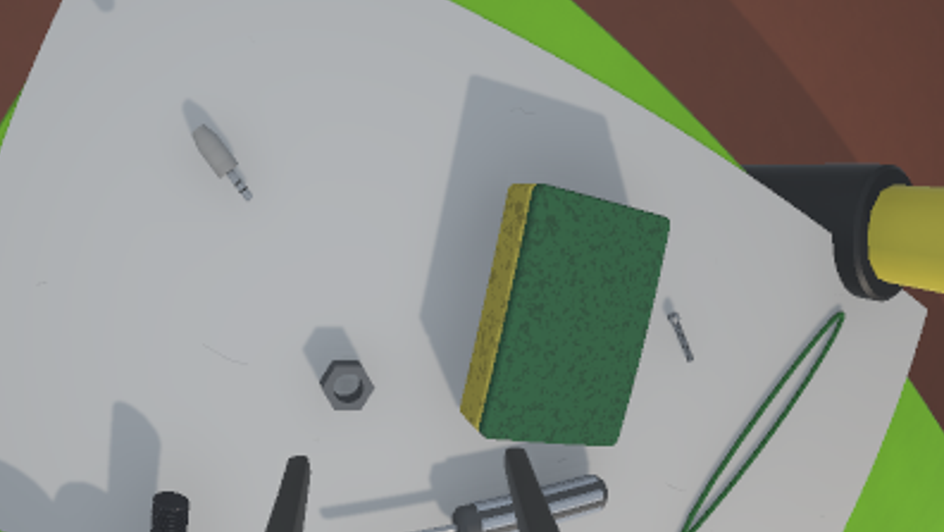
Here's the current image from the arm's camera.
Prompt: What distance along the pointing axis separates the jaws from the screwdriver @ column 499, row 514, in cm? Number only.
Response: 7.7

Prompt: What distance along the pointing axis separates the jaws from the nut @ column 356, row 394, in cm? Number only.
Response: 9.1

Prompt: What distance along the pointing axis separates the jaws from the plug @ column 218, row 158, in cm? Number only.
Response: 9.9

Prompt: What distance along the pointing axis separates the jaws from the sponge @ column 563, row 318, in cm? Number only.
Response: 9.1

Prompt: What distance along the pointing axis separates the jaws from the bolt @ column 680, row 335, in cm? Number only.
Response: 12.9

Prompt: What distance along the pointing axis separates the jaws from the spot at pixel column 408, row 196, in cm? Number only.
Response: 12.1

